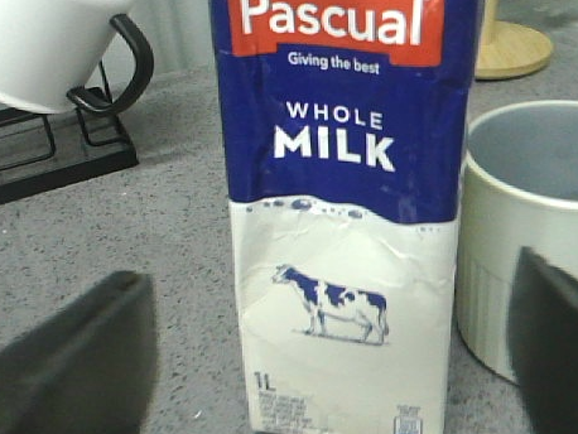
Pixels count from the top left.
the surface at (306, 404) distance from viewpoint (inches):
9
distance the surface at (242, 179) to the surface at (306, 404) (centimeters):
10
